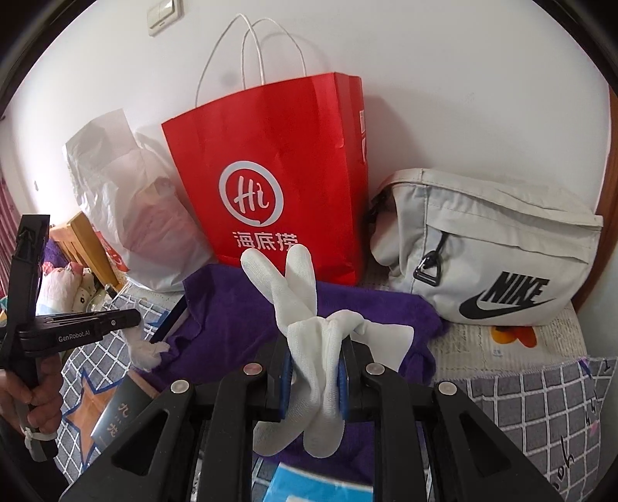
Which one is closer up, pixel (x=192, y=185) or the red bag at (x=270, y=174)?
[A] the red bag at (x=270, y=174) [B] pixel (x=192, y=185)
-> [A]
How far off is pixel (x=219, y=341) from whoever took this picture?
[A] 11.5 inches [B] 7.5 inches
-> [A]
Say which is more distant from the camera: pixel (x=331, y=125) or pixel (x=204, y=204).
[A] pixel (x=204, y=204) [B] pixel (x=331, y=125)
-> [A]
